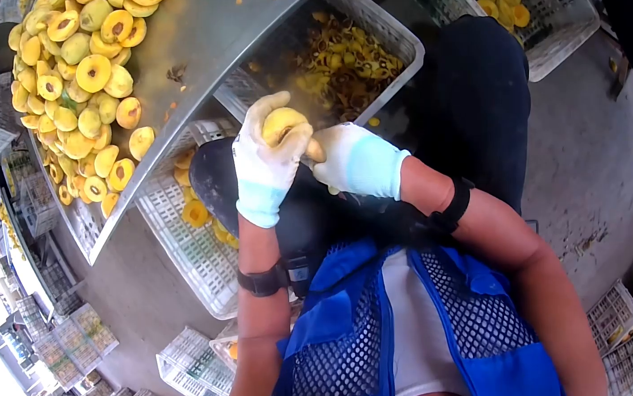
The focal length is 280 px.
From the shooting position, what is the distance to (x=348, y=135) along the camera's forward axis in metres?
0.301

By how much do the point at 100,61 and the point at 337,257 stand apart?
549mm

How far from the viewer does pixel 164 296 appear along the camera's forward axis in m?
1.285

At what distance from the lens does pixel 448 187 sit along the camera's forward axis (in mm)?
281

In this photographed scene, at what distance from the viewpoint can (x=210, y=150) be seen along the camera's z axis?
39.6cm

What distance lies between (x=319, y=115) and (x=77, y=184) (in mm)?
683

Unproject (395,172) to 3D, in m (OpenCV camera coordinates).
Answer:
(0.084, -0.027, 0.283)

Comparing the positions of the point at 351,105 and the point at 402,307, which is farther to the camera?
the point at 351,105

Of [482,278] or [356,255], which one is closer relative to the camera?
[482,278]

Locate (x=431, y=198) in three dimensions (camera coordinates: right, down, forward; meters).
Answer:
(0.125, 0.000, 0.279)

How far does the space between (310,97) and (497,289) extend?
2.066 ft

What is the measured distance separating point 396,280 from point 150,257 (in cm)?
132.5

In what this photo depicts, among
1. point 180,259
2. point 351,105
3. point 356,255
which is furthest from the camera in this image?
point 180,259

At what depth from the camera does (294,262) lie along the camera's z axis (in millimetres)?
351

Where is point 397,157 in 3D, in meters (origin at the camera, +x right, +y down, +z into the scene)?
(0.089, -0.044, 0.291)

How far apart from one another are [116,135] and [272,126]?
46.1cm

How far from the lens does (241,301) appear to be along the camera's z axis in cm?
34.7

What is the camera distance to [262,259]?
1.096ft

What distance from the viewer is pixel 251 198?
311mm

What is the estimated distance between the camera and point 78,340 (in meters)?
1.419

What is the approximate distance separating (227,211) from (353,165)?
217mm

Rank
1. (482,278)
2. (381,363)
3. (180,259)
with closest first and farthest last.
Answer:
(381,363) → (482,278) → (180,259)
